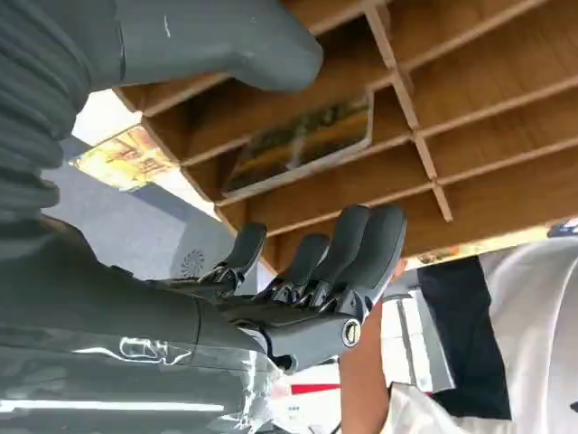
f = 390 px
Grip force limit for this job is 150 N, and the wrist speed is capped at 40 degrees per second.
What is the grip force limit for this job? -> The grip force limit is 150 N.
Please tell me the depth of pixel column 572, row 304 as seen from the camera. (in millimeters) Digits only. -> 561
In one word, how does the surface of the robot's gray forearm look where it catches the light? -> Shiny
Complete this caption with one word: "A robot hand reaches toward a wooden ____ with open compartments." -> shelf
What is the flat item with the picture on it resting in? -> It is in one of the compartments of a brown wooden unit.
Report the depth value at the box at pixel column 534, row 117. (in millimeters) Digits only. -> 155
